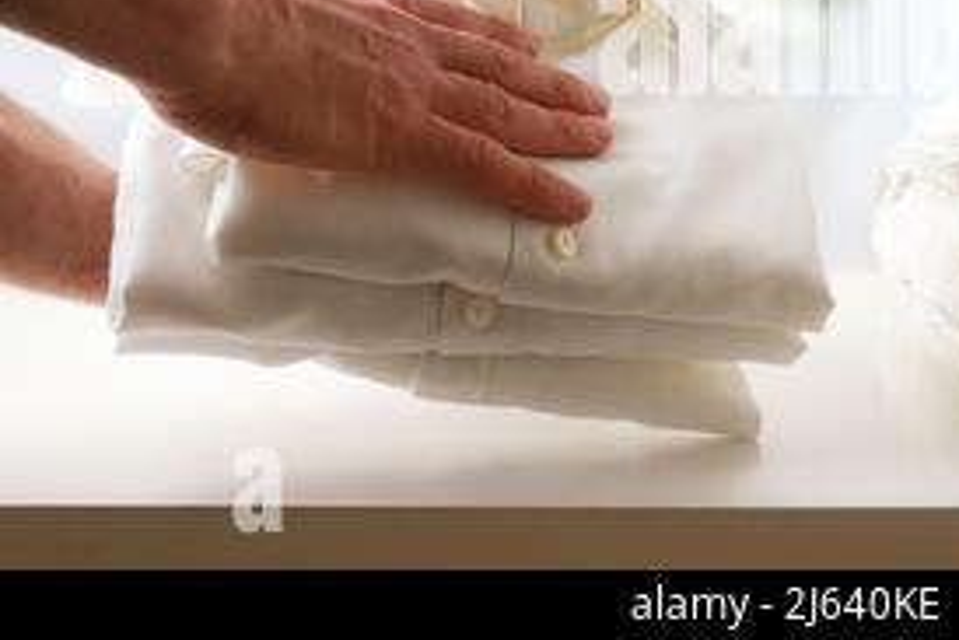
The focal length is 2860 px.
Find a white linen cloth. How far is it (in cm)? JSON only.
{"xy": [453, 250], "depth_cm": 119.4}
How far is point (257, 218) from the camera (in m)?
1.181
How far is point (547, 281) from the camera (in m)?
1.201
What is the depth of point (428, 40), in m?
1.266
